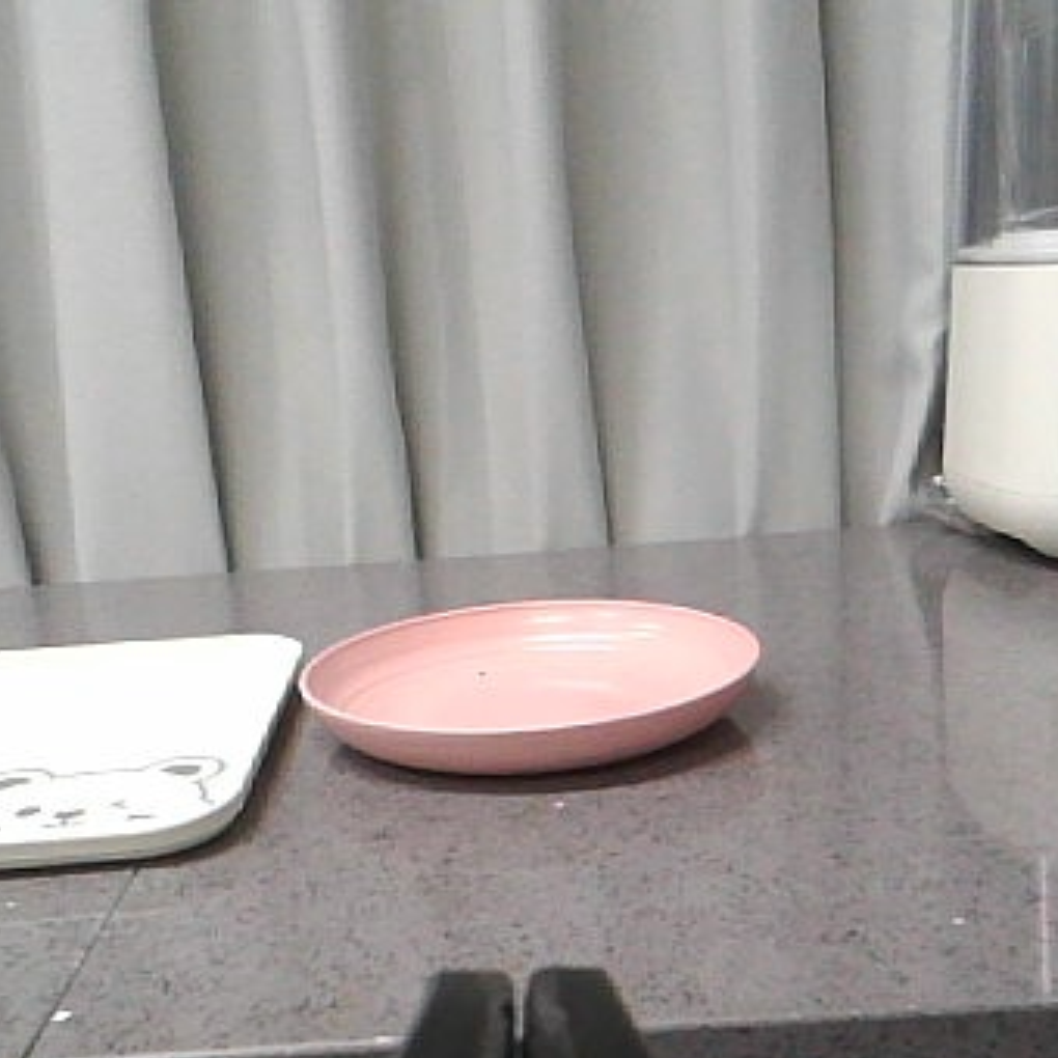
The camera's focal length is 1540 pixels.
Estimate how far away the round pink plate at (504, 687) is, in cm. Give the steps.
Physical size ≈ 19.1 cm
Edges: (300, 687), (742, 687)
Size in pixels = 742 - 300 = 442 px
Depth = focal length × physical size / size in pixels = 1540 × 19.1 / 442 = 66.5 cm
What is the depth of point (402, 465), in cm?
102.8
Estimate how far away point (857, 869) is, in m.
0.507
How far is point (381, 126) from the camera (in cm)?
97.1
